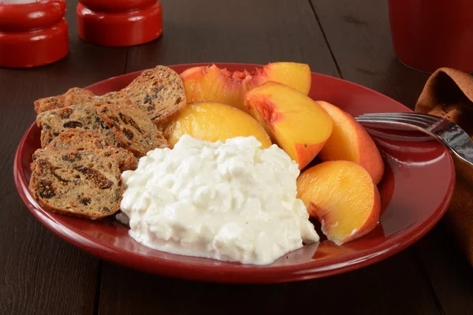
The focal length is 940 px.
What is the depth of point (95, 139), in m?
0.490
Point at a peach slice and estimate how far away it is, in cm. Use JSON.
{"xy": [240, 81], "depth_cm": 56.8}
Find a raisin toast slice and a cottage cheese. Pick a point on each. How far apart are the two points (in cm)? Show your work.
Raisin toast slice: at (80, 99), depth ≈ 53.3 cm
Cottage cheese: at (217, 201), depth ≈ 43.7 cm
Offset in the image plane ≈ 9.6 cm
Depth offset = 53.3 − 43.7 = 9.6 cm
Distance = √(offset in the image plane² + depth offset²) = √(9.6² + 9.6²) = 13.6 cm
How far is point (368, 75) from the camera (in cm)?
71.7
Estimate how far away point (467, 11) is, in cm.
66.1
